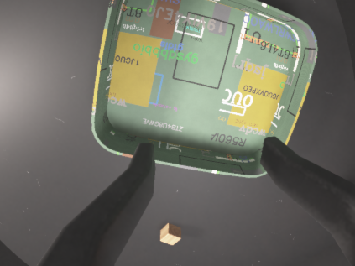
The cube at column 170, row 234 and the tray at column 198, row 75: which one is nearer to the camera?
The tray.
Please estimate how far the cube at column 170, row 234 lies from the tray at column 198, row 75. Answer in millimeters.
Approximately 251 millimeters.
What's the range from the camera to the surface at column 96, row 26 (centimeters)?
Approximately 20.4 centimeters.
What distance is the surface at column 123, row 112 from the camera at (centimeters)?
Approximately 24.6 centimeters.
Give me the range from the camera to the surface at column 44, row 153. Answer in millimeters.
Approximately 274 millimeters.
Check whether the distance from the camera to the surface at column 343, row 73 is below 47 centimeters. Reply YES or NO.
YES.
